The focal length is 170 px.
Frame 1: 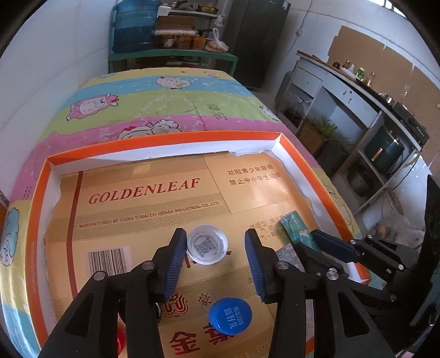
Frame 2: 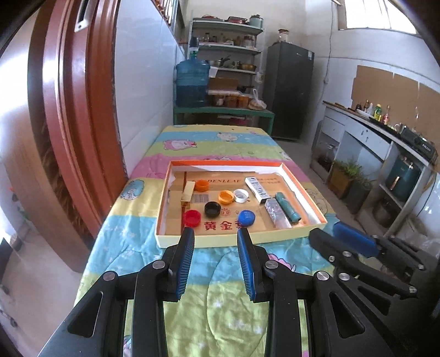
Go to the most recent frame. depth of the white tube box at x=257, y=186 Approximately 36.8 cm.
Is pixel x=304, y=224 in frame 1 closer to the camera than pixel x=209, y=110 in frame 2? Yes.
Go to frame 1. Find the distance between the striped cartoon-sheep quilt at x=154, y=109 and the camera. Approximately 25.3 cm.
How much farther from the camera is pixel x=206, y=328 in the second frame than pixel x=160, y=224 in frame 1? 2.1 cm.
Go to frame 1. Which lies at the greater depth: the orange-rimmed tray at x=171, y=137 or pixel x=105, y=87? Pixel x=105, y=87.
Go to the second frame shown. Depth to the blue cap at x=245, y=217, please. Approximately 29.3 cm.
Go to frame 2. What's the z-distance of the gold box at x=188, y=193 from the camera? Approximately 32.0 cm.
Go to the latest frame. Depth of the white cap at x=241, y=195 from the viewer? Approximately 35.1 cm.
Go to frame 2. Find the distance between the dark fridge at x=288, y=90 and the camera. Approximately 192.0 cm.
